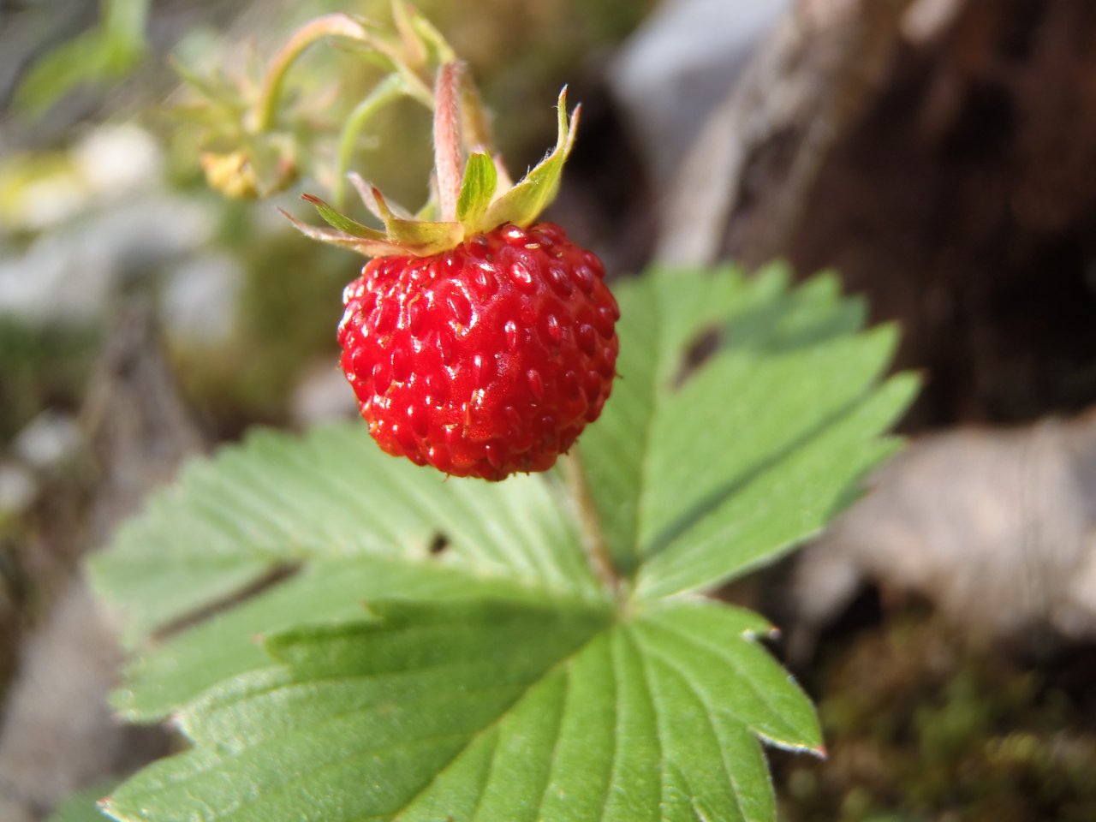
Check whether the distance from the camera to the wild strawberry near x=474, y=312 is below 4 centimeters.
no

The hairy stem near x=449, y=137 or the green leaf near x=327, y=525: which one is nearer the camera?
the hairy stem

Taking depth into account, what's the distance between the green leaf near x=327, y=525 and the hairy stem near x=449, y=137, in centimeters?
3.5 centimeters

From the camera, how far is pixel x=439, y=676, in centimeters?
7.1 centimeters

